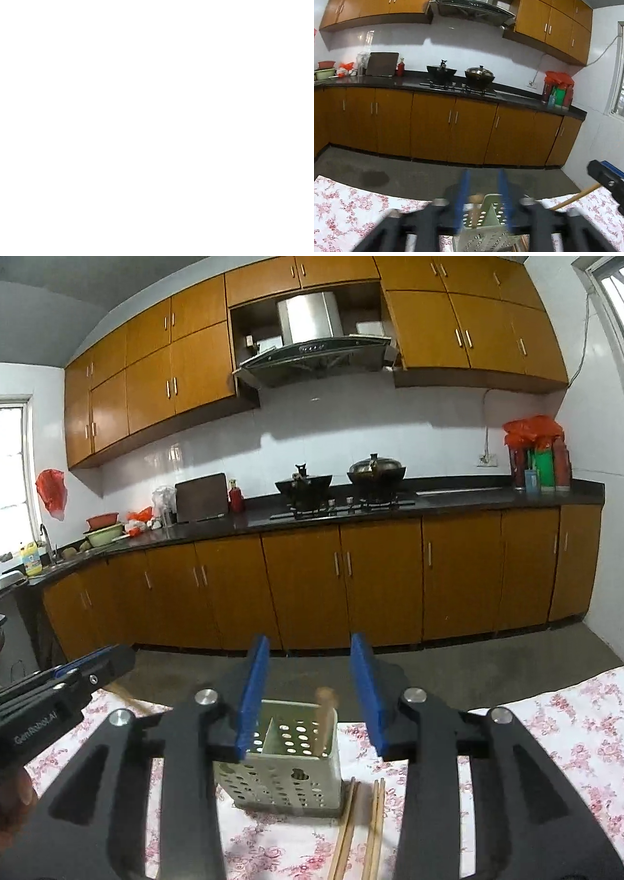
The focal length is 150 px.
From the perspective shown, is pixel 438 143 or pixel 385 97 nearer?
pixel 385 97

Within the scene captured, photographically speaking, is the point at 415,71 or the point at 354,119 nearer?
the point at 354,119

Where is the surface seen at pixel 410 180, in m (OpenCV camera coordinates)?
(-0.547, 0.483, 1.263)

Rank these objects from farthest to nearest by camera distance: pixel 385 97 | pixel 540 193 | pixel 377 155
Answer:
pixel 377 155, pixel 540 193, pixel 385 97

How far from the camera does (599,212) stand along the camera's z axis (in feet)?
1.161

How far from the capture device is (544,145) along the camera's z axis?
1.612 meters

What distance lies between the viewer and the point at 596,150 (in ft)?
4.296

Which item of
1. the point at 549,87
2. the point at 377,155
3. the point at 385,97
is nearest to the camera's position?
the point at 385,97

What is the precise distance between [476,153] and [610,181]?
1.484m

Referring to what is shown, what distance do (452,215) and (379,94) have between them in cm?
143.6

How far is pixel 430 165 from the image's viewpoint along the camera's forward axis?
60.20 inches

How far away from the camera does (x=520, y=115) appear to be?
1449 mm

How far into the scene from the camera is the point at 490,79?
1500mm

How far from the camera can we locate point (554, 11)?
4.032 ft

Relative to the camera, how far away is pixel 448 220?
0.238ft

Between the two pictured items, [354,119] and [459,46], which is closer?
[354,119]

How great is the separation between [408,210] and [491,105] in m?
1.186

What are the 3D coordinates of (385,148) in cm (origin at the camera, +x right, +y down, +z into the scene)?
(-87.1, 21.9, 140.8)

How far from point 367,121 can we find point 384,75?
2.161 feet

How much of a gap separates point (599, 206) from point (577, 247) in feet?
2.133

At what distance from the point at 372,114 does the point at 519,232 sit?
1.539m

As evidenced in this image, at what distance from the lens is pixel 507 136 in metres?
1.517

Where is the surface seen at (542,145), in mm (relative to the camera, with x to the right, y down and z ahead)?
(844, 222, 1609)
